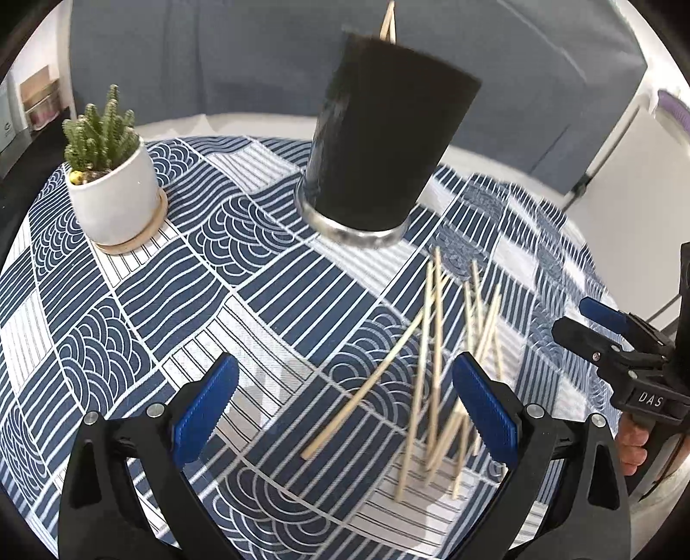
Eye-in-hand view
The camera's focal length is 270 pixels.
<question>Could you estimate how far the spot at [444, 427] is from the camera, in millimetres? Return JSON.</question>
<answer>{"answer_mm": 159}</answer>
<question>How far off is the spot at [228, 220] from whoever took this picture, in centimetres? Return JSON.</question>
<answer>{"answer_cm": 20.3}</answer>
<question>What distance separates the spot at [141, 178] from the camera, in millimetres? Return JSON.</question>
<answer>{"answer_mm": 139}</answer>
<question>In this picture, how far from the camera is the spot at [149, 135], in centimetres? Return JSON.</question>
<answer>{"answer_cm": 27.7}</answer>
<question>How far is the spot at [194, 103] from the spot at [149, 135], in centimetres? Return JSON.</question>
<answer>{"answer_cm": 9.2}</answer>
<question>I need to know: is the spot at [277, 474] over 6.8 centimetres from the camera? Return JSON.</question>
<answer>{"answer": true}</answer>
